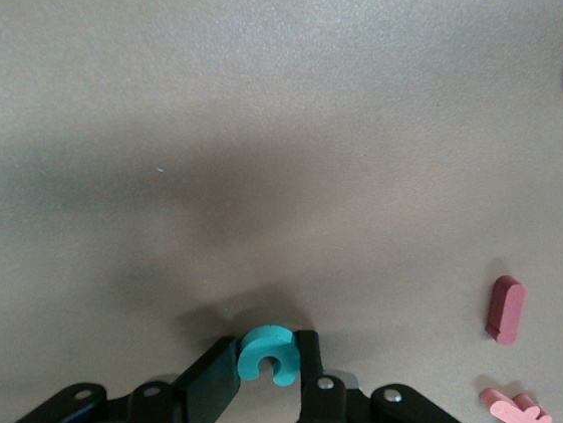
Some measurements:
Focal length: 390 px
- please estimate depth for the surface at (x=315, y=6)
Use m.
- Estimated at 0.122 metres.
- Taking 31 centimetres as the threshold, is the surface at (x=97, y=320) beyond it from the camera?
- No.
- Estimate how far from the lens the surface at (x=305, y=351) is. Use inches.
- The camera is 5.6 inches from the surface at (x=305, y=351).
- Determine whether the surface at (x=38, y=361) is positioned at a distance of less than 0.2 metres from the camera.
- Yes.
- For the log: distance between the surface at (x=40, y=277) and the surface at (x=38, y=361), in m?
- That's roughly 0.036 metres.
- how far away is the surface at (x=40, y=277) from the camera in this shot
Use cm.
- Roughly 14.1 centimetres from the viewpoint.
